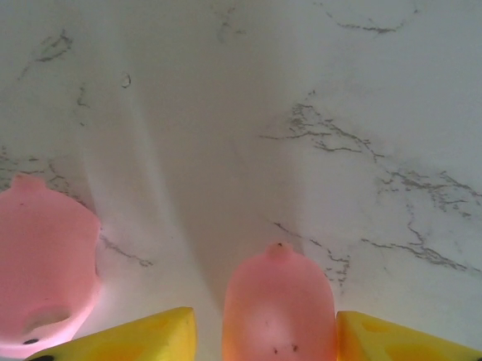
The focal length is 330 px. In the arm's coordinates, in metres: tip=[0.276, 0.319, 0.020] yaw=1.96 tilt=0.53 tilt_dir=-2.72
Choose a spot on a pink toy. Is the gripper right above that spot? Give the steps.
Pink toy: pixel (48, 232)
Spot straight below the gripper: (266, 327)
Gap right in the image: about -0.055 m
Gap up in the image: about 0.027 m
Image right, in the arm's axes = (cos(yaw), sin(yaw)) = (cos(1.96), sin(1.96)) = (-0.379, 0.925)
Image up, in the arm's axes = (-sin(yaw), cos(yaw)) = (-0.925, -0.379)
Move = gap right * image right + gap up * image up = -0.055 * (-0.379, 0.925) + 0.027 * (-0.925, -0.379) = (-0.004, -0.061) m
Target = tip + move = (0.276, 0.319) + (-0.004, -0.061) = (0.272, 0.258) m
Distance to move = sqrt((-0.004)^2 + (-0.061)^2) = 0.061 m
Lined up (within 0.02 m)? 0.061 >= 0.02, so no
